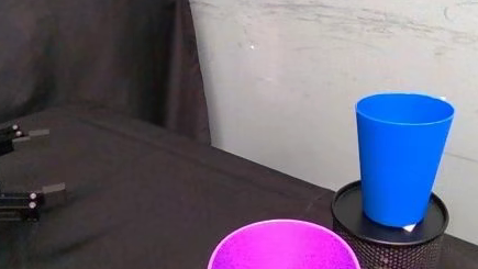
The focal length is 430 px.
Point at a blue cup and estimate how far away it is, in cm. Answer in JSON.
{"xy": [401, 127], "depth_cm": 26.2}
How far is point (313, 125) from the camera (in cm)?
86.6
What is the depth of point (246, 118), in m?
1.00
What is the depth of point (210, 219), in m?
0.49
